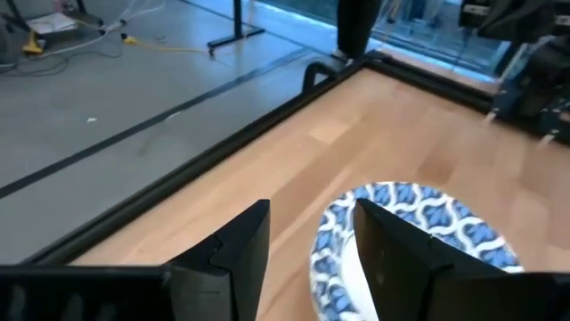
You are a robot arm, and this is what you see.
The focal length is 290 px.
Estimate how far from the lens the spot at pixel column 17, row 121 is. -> 161.4 cm
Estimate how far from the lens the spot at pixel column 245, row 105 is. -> 196.9 cm
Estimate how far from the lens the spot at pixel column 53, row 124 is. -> 162.7 cm
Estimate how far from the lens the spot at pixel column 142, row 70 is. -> 215.4 cm
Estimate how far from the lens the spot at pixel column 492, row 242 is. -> 28.1 cm
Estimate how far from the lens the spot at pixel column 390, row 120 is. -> 58.8 cm
